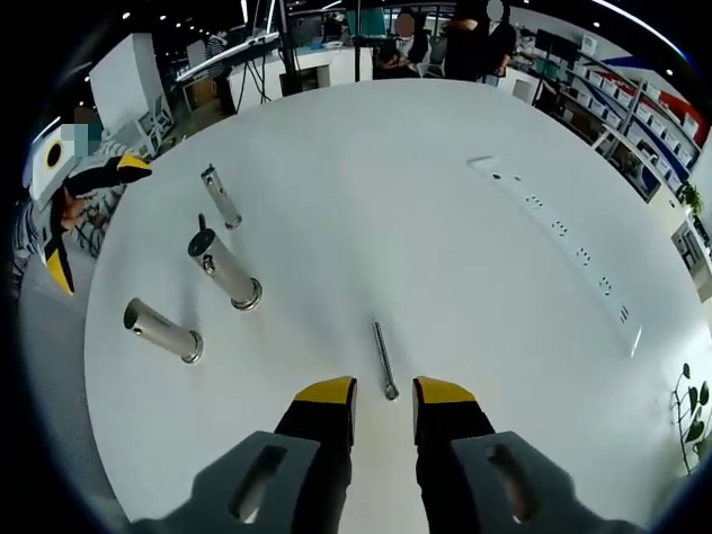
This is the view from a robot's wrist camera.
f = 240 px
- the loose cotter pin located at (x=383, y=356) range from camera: 0.137 m
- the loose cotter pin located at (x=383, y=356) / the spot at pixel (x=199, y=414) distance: 0.138 m
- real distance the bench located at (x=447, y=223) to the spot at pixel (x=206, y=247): 0.183 m
